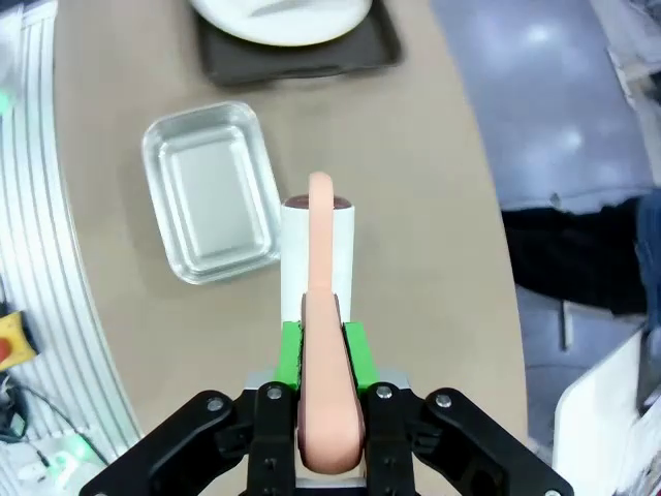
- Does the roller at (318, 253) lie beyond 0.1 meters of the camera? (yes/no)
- Yes
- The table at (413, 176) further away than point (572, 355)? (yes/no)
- No
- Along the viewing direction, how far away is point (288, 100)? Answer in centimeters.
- 45 centimeters
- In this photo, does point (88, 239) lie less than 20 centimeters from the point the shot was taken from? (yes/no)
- No
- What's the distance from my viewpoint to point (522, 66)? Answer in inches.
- 67 inches
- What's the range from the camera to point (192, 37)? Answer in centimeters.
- 42 centimeters
